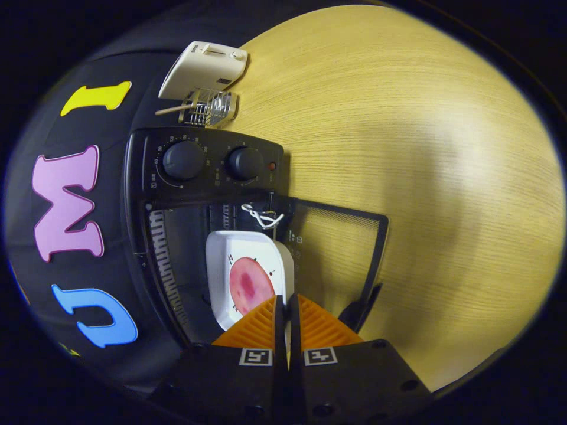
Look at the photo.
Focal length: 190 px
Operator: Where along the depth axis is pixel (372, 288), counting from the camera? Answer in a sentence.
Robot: The depth of pixel (372, 288) is 15.4 cm.
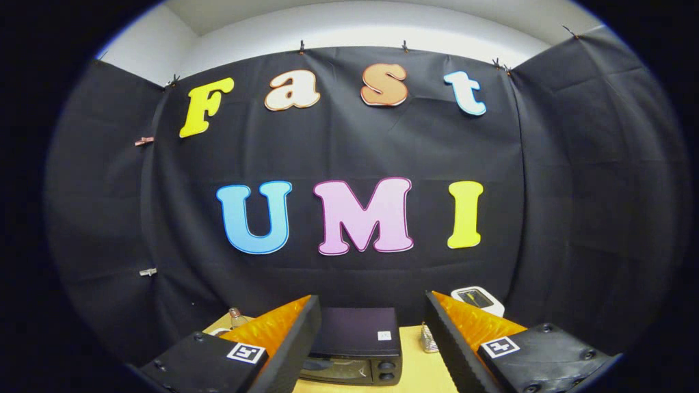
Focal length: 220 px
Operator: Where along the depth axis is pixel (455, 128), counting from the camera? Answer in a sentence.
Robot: The depth of pixel (455, 128) is 69.8 cm.
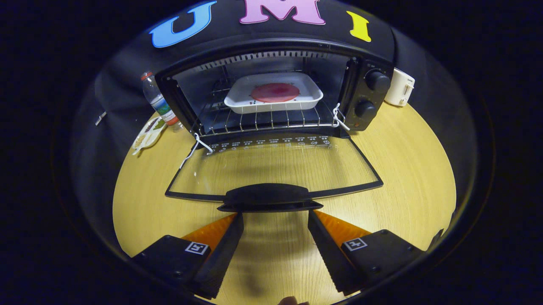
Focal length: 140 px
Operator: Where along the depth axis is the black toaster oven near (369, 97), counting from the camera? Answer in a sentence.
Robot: The depth of the black toaster oven near (369, 97) is 15.9 cm.
